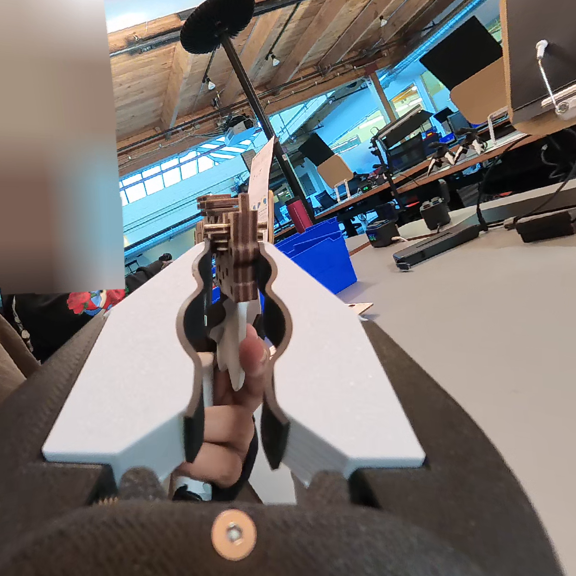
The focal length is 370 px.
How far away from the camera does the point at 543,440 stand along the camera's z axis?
0.762 ft

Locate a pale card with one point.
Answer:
(260, 179)

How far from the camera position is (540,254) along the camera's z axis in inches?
19.04

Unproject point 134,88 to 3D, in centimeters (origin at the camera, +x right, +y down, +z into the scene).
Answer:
(-204.5, -262.8, 458.0)

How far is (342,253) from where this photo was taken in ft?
2.372

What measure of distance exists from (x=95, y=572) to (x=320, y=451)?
0.038 m

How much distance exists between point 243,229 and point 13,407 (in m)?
0.090

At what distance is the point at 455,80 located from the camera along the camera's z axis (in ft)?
6.371

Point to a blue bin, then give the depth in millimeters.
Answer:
(316, 256), 694 millimeters

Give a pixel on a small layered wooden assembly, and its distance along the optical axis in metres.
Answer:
(236, 241), 0.133 metres

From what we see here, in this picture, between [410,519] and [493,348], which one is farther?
[493,348]

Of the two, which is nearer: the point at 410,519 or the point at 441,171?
the point at 410,519

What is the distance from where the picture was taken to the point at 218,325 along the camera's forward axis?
218 millimetres

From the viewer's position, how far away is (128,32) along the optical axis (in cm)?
347.2

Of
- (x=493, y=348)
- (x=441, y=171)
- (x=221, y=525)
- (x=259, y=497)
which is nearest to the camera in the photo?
(x=221, y=525)

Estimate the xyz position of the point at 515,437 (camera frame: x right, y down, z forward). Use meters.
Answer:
(0.128, 0.086, 0.241)

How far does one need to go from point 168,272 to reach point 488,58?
2.186 meters

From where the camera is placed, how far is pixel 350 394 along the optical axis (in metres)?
0.078

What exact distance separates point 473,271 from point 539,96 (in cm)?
22.1

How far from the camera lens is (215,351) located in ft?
0.793
